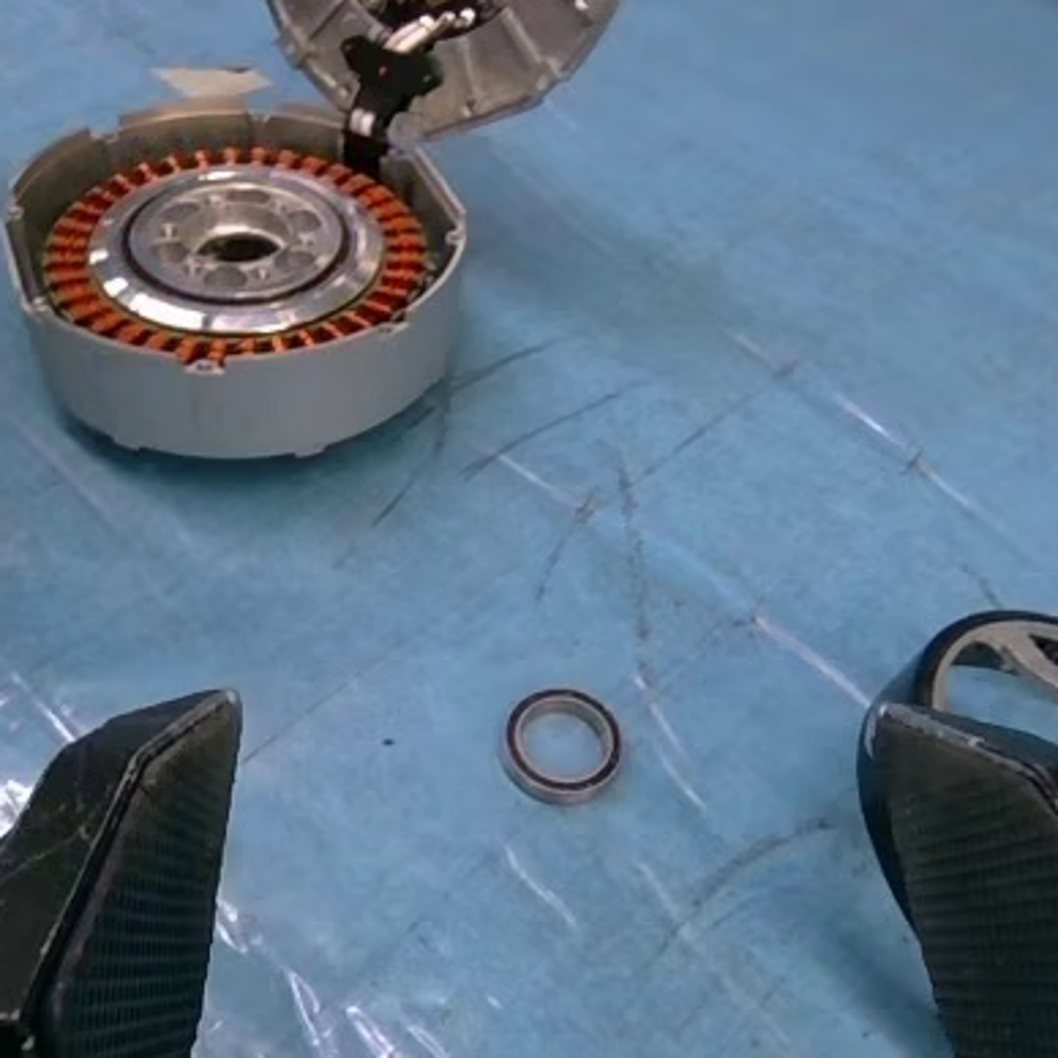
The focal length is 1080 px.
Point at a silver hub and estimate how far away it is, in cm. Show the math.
Position in the image: (222, 249)
Edge pixels: (91, 249), (383, 249)
Size in pixels = 383 − 91 = 292 px
Real size ≈ 5.8 cm
Distance = focal length × real size ÷ size in pixels = 1080 × 5.8 ÷ 292 = 21.5 cm
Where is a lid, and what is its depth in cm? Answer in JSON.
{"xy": [538, 17], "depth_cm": 20.0}
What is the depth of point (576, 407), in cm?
23.7
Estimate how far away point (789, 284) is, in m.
0.272
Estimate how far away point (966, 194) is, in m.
0.305
